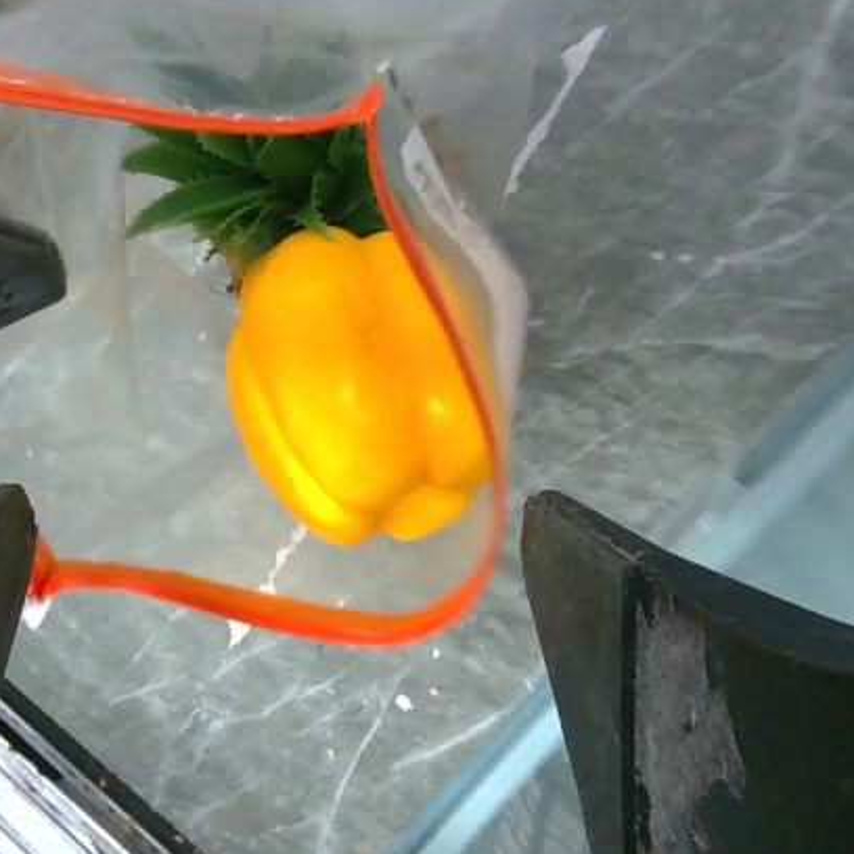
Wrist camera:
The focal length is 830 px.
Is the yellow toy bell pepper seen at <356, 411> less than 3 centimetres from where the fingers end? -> no
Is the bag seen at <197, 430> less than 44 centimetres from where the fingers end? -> yes
